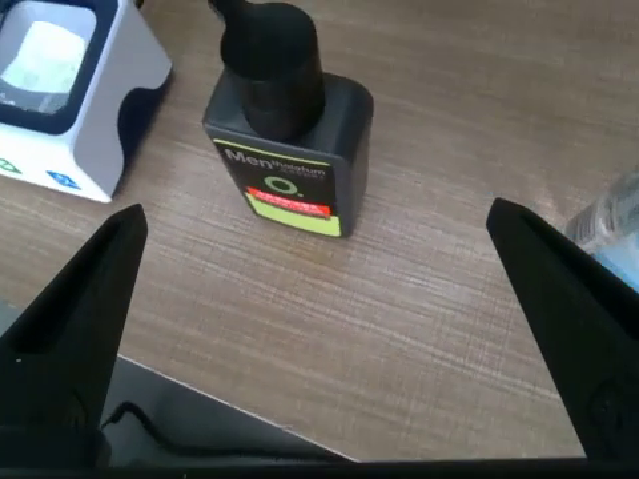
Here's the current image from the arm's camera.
the camera and the point at column 578, row 117 more than 39 cm apart?
Answer: No.
Depth of the point at column 447, row 104 from the viewer in cm?
Answer: 29.2 cm.
Is the point at column 29, row 61 in excess of 40 cm from the lens?
Answer: No.
Let me know the depth of the point at column 393, row 59. Answer in cm.
Answer: 30.5 cm.
Is the point at column 33, row 117 more distant from the camera than 40 cm?
Answer: No.
whats closer to the camera the point at column 430, row 327 or the point at column 400, row 76
Answer: The point at column 430, row 327.
Give the 3D distance separating the point at column 33, row 117 and the point at column 29, row 61. Answer in cm.
Answer: 4.2 cm.
